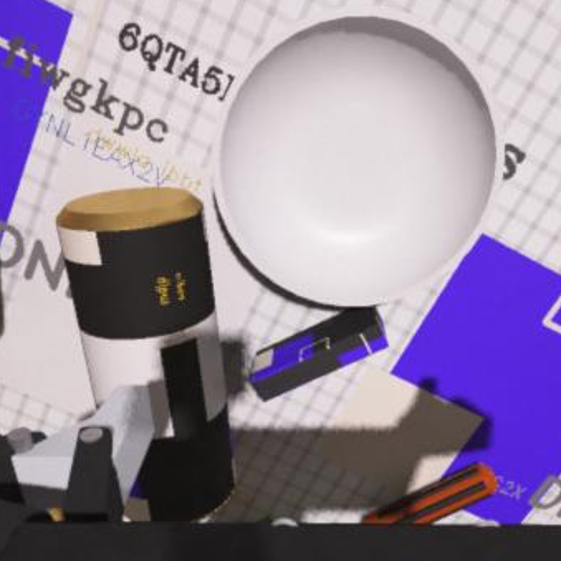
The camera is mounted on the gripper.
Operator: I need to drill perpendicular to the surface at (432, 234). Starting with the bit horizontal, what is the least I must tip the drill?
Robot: 43 deg
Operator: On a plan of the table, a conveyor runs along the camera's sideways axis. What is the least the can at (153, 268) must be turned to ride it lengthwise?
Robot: 86 deg
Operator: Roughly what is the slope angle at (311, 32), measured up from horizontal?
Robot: 64 deg
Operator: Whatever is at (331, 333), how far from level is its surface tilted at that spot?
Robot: 90 deg
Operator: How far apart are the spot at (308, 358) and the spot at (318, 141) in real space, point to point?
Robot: 3.3 inches
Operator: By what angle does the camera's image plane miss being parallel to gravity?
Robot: 71 deg
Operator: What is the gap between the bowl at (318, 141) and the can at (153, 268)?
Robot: 0.2 inches
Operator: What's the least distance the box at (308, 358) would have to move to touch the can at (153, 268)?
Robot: 0.5 inches
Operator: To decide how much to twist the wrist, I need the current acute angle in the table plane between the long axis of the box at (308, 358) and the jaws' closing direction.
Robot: 26 deg
